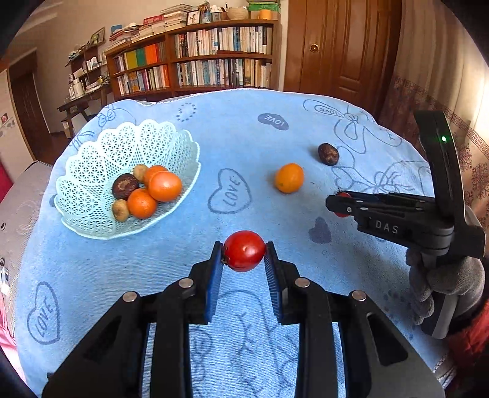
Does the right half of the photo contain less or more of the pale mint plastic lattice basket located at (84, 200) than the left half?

Less.

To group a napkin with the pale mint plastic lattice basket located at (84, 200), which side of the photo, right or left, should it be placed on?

Left.

